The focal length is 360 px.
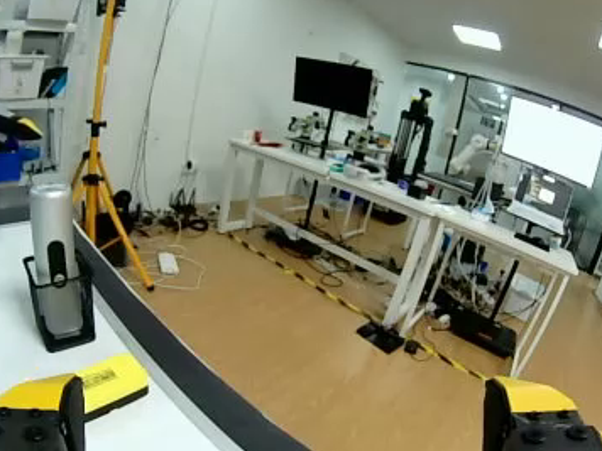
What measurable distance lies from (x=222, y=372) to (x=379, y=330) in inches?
36.36

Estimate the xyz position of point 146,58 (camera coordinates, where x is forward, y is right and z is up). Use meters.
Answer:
(2.343, -1.175, 1.296)

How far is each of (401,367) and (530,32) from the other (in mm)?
3932

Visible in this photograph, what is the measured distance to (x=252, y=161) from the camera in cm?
353.0

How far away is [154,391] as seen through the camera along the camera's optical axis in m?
0.34

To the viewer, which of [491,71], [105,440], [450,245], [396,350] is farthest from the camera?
[491,71]

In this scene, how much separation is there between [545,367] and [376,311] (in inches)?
48.47

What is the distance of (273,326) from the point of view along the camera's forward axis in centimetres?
180.4

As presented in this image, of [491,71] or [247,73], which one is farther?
[491,71]

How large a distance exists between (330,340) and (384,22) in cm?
456.7

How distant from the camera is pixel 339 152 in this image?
2630 mm

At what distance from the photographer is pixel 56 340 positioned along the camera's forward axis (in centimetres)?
33.9

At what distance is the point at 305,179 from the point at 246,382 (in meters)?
3.11

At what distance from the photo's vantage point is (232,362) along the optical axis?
1.49 m

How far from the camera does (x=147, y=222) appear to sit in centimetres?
262.6

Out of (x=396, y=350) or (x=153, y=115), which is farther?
(x=153, y=115)

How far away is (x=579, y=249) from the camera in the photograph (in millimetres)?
4378

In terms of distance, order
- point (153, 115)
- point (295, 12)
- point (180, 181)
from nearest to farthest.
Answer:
point (153, 115) → point (180, 181) → point (295, 12)

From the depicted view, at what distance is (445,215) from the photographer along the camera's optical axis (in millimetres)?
1674

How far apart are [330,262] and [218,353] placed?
1338mm

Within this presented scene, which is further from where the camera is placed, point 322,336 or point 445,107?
point 445,107

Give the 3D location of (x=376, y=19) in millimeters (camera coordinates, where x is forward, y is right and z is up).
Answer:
(4402, 1100, 2934)

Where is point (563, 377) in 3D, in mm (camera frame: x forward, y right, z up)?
(1664, 1694, -957)
